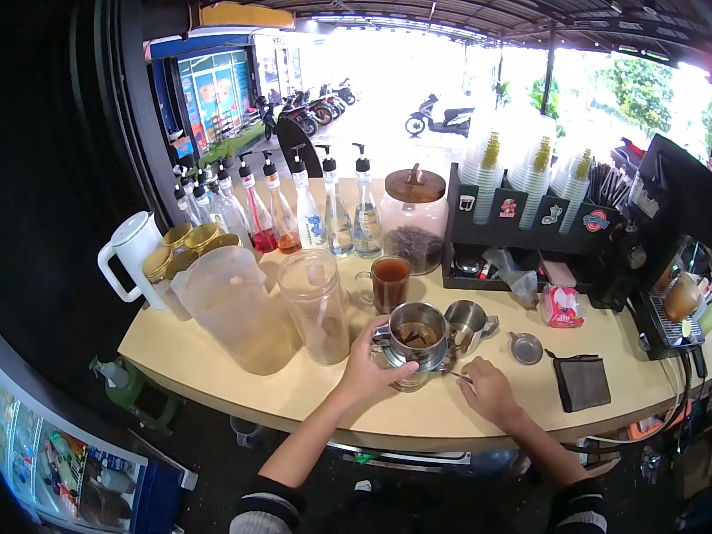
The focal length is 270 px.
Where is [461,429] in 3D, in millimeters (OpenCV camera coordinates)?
(172, 272, 372)

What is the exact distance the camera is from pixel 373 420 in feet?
1.309

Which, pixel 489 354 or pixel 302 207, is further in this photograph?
pixel 302 207

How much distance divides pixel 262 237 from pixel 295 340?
13.40 inches

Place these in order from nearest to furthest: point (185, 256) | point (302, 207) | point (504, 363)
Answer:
point (504, 363) < point (185, 256) < point (302, 207)

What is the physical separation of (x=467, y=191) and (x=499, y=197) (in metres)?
0.066

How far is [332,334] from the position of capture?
467 millimetres

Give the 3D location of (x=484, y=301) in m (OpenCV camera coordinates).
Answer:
(0.283, 0.075, 0.557)

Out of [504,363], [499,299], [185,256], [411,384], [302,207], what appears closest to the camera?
[411,384]

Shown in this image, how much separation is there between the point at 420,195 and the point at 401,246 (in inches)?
6.20

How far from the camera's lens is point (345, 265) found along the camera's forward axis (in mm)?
675

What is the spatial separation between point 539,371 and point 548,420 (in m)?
0.105

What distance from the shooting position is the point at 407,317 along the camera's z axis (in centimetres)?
39.4

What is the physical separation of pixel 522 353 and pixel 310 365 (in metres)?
0.417

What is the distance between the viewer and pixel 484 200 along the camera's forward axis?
49.2 cm

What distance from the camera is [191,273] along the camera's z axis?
37.7 centimetres

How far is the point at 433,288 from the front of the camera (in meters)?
0.592

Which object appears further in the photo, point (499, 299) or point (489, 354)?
point (499, 299)

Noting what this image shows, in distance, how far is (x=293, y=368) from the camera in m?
0.487

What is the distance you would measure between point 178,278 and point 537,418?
660 millimetres

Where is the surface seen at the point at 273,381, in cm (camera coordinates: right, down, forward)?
(-15.9, 21.4, 46.8)

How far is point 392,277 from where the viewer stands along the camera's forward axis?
1.558 ft
